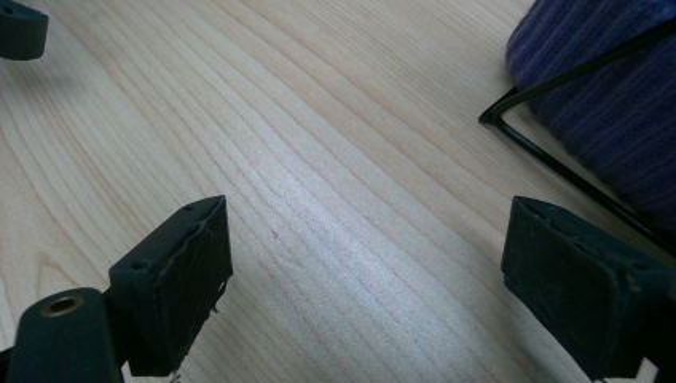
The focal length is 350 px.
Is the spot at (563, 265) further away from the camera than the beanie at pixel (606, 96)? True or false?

False

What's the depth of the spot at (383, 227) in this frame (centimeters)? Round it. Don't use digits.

Twelve centimetres

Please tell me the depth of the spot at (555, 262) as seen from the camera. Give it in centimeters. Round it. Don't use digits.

Seven centimetres

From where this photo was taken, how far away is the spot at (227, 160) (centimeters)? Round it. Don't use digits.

Thirteen centimetres

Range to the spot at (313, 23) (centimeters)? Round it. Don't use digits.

Seventeen centimetres

